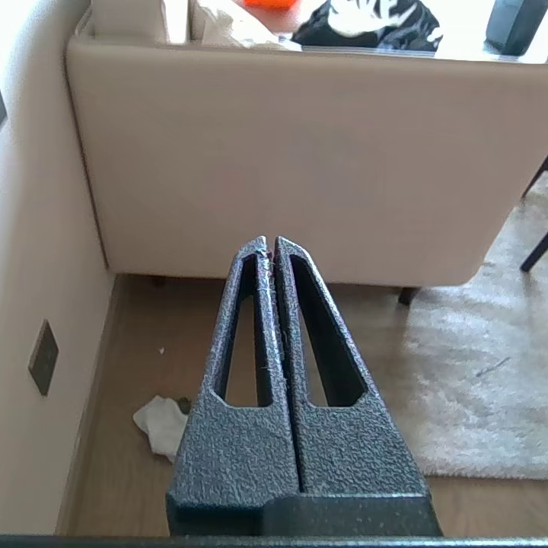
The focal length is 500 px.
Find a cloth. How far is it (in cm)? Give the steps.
Position in the image: (158, 422)
Edges: (150, 448), (166, 397)
Size in the image = √((166 − 150)² + (448 − 397)²) = 53 px
Physical size ≈ 11.2 cm
Distance = focal length × physical size ÷ size in the image = 500 × 11.2 ÷ 53 = 105.7 cm
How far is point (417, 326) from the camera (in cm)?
125.3
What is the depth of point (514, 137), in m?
0.851
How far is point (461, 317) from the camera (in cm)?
127.7
